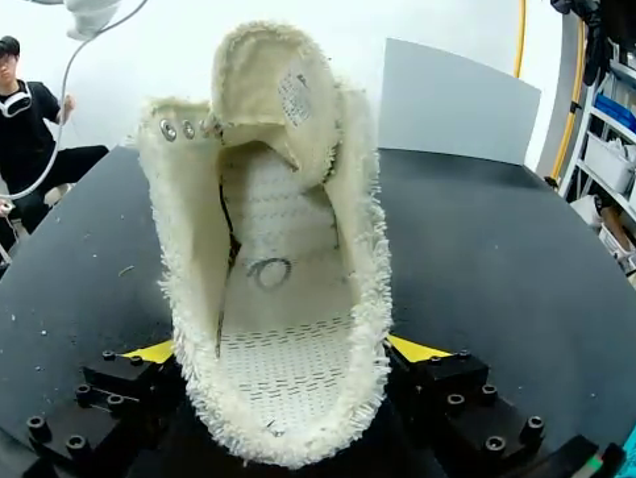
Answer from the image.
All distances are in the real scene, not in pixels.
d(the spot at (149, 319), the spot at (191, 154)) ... 0.089 m
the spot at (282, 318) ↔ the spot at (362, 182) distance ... 0.071 m
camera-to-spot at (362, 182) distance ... 0.097 m
